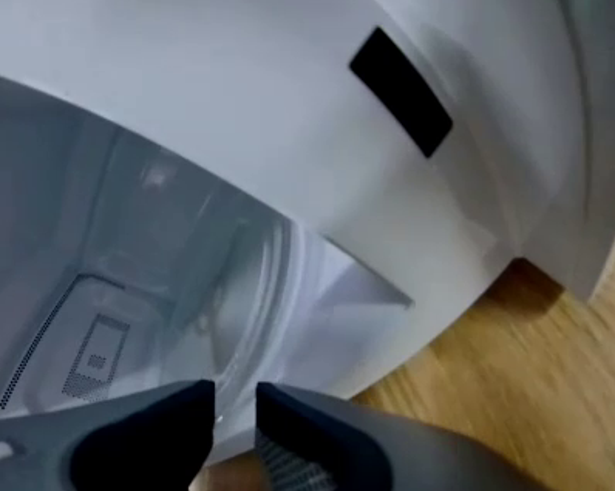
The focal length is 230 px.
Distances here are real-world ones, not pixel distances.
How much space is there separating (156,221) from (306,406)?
27.5 centimetres

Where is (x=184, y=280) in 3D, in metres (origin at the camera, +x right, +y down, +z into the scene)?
(-0.175, 0.050, 0.300)

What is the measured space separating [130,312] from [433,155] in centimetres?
35.4

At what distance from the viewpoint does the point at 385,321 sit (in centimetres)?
7.7

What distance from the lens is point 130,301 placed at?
26.2 centimetres

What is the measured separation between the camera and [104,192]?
0.203 meters

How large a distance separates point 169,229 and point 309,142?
283 millimetres

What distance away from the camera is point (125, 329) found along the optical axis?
23.1cm

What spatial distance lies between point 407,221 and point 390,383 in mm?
91

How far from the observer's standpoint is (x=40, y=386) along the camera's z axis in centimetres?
10.4

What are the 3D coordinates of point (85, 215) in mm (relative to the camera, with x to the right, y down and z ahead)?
(-261, -44, 198)

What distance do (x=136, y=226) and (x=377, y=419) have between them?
307 millimetres

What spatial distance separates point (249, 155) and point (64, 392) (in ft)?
0.960

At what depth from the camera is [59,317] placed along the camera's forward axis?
0.164 meters

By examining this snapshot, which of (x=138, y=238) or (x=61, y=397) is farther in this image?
(x=138, y=238)

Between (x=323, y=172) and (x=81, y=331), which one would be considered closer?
(x=323, y=172)

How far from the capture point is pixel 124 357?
205 millimetres

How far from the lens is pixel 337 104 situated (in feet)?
0.119

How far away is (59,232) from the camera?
0.177 metres

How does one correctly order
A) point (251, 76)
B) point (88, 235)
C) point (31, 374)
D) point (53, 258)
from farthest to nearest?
point (88, 235), point (53, 258), point (31, 374), point (251, 76)

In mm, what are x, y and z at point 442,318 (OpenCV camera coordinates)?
(49, 25, 80)

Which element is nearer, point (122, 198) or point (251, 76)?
point (251, 76)

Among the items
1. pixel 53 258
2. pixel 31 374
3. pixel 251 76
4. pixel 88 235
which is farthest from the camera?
pixel 88 235
